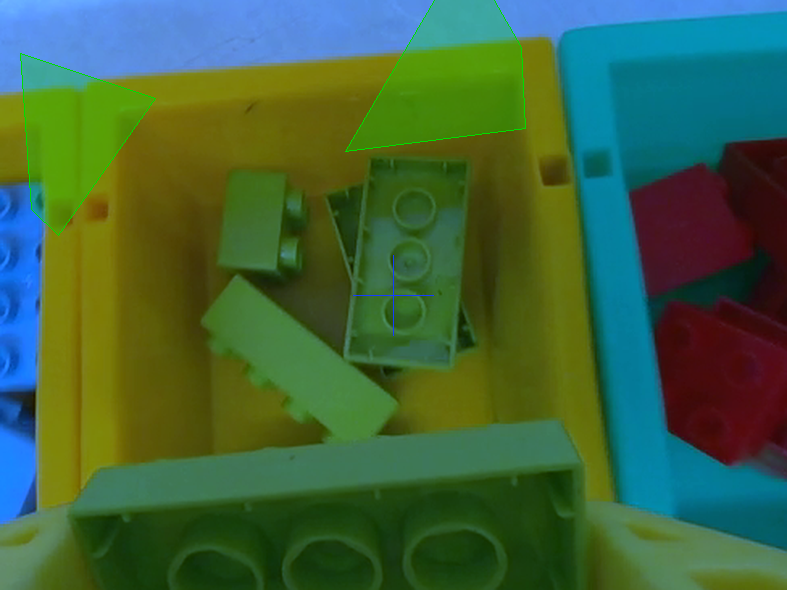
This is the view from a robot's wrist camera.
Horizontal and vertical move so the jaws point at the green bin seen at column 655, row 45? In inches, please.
3.0 inches to the right, then 2.4 inches up
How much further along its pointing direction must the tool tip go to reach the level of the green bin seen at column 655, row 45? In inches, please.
Around 3.7 inches
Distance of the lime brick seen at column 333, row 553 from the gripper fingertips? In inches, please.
Around 0.3 inches
